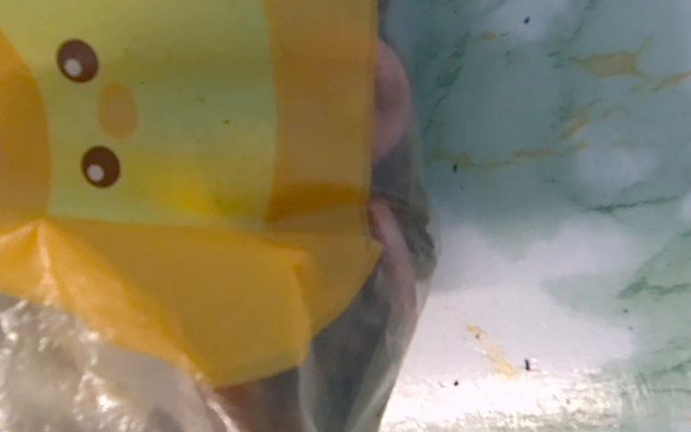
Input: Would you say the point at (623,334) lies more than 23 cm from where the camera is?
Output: no
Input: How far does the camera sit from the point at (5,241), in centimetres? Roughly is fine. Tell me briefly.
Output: 9 cm.
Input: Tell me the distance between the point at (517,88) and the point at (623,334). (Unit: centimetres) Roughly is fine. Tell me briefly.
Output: Estimated: 6 cm.
